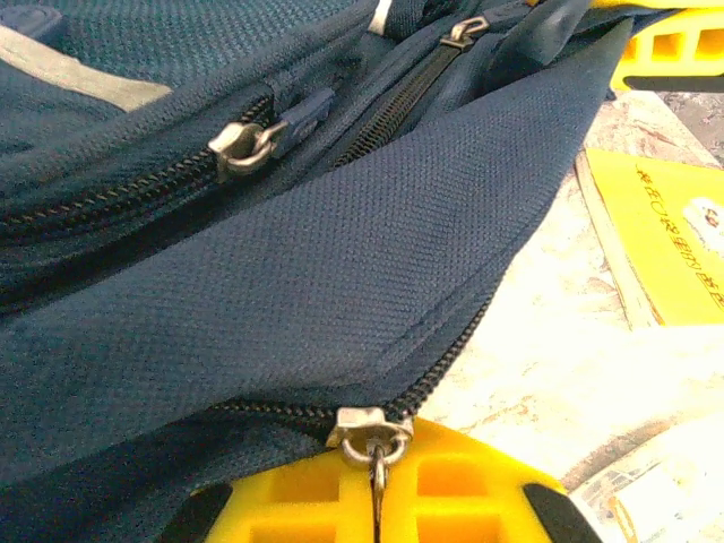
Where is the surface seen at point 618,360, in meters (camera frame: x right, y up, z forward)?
(0.158, -0.056, 0.278)

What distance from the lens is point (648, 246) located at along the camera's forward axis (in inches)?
12.12

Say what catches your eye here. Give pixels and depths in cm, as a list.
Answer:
- zipper slider (370, 430): 7.5 cm

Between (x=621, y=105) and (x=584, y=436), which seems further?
(x=621, y=105)

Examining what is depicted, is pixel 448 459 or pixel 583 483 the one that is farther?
pixel 583 483

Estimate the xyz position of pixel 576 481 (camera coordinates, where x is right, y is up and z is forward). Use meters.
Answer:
(0.111, -0.111, 0.233)

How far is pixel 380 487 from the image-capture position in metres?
0.06

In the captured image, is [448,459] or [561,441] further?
[561,441]

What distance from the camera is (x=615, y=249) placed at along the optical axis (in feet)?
1.03

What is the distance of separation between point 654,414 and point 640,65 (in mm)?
223

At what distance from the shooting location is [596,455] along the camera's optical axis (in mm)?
245

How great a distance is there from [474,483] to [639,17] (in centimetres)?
13.4

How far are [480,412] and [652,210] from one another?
21.8cm

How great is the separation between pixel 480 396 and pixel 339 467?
0.591 feet

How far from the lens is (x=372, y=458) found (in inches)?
2.76

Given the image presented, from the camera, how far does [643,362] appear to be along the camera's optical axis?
28.5cm

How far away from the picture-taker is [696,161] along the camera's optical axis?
1.345ft

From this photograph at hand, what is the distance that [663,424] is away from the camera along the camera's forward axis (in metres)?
0.27
